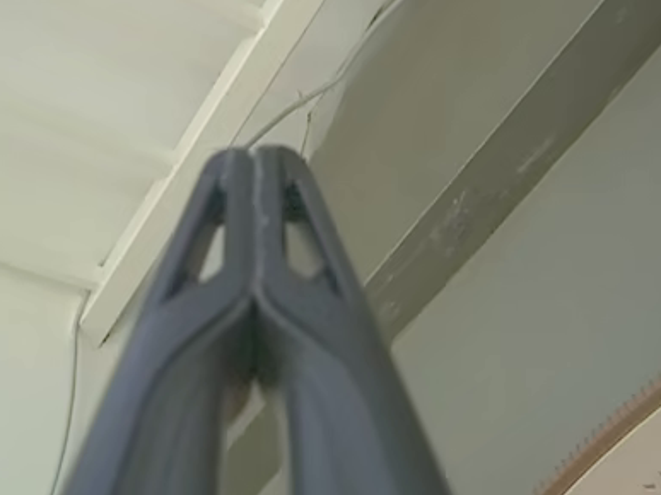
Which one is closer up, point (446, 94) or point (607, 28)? point (607, 28)
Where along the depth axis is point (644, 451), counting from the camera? 47.5 centimeters
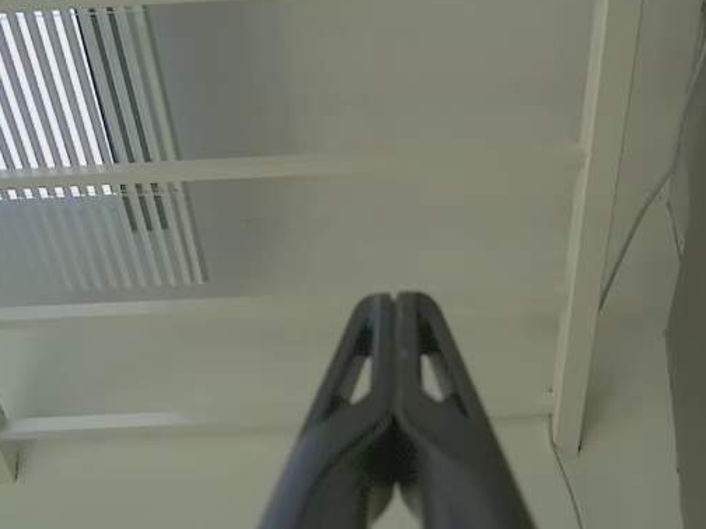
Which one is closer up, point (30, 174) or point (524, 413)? point (30, 174)
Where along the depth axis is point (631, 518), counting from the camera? 98.1 centimeters
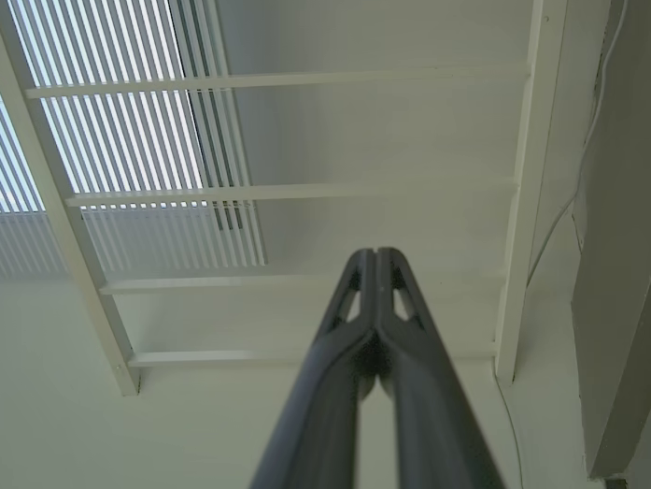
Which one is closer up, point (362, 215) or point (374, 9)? point (374, 9)
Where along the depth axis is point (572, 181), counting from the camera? 95.7 centimeters
